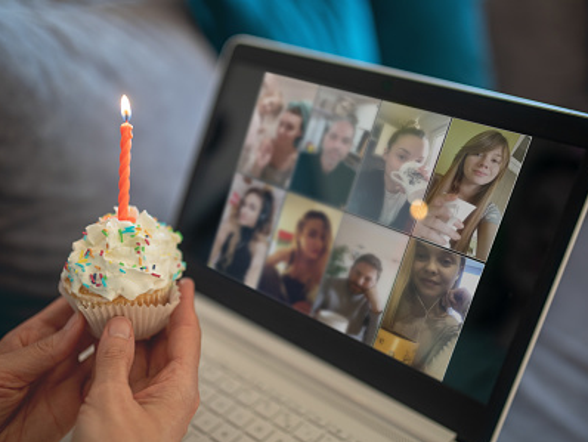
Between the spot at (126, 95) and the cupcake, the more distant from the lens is the spot at (126, 95).
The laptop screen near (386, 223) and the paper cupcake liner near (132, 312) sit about 15.9cm from each other.
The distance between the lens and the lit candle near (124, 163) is 34.5cm.
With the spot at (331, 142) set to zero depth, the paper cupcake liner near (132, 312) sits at -5.7cm.
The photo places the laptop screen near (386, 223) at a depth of 39.3cm.
